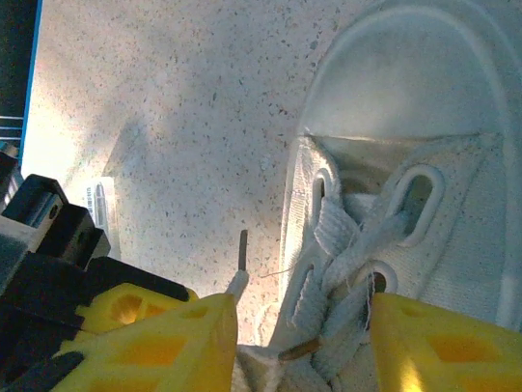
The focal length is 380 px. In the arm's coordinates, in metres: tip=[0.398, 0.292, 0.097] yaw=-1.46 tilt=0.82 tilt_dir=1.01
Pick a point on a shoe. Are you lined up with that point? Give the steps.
Shoe: pixel (427, 165)
Going straight down, the gripper lands at: (353, 290)
Offset right in the picture ~ 0.019 m
Offset up in the picture ~ 0.036 m
Picture right, in the arm's axes = (cos(yaw), sin(yaw)) = (cos(-1.46), sin(-1.46)) = (0.111, -0.994)
Picture up, in the arm's axes = (-sin(yaw), cos(yaw)) = (0.994, 0.111)
Move = offset right * picture right + offset up * picture up = 0.019 * (0.111, -0.994) + 0.036 * (0.994, 0.111) = (0.038, -0.015) m
Target = tip + move = (0.398, 0.292) + (0.038, -0.015) = (0.436, 0.277) m
Distance to move = sqrt(0.038**2 + (-0.015)**2) = 0.041 m
Lined up (within 0.02 m)? 0.041 >= 0.02, so no
